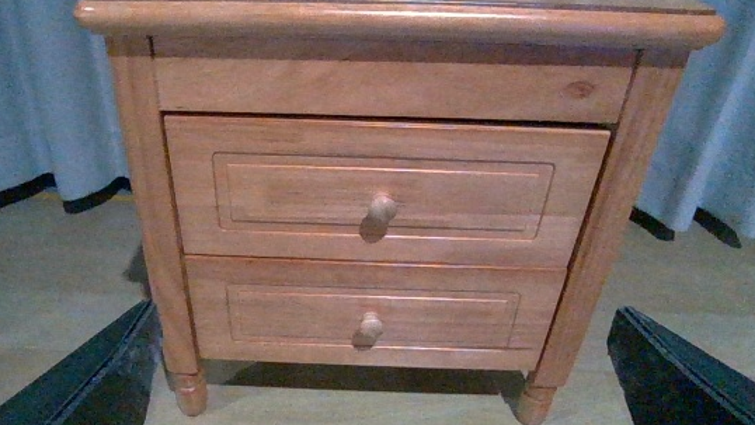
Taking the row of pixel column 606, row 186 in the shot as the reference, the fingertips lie below it.
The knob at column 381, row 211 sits 390 millimetres from the gripper's fingertips.
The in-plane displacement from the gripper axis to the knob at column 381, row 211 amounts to 34 millimetres right and 177 millimetres down.
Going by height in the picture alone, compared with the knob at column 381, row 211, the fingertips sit lower.
